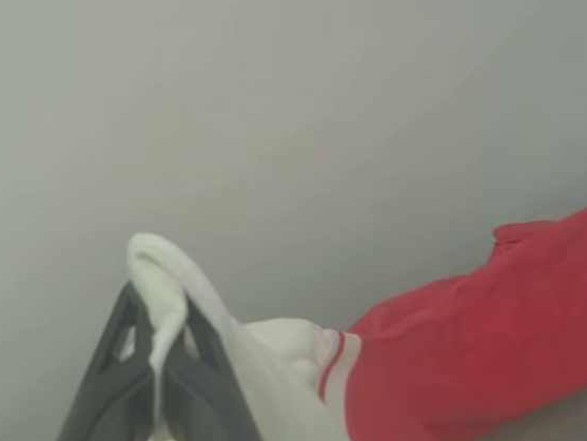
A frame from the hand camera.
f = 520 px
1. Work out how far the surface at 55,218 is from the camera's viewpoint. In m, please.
0.340 metres
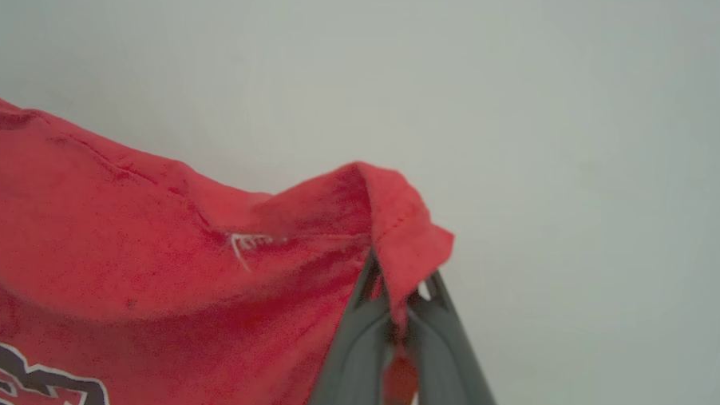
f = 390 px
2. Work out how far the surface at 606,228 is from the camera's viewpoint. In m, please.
0.308 metres
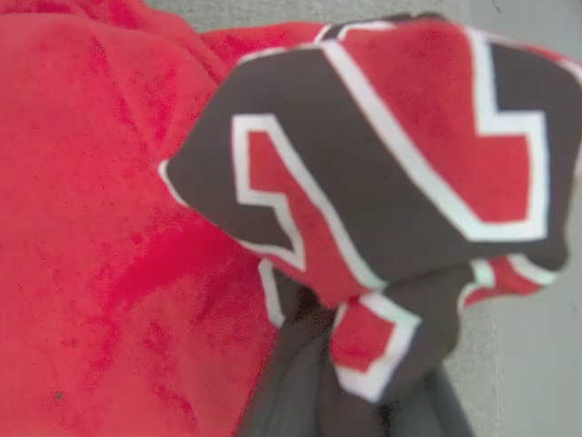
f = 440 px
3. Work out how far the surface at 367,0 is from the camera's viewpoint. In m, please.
0.207 metres
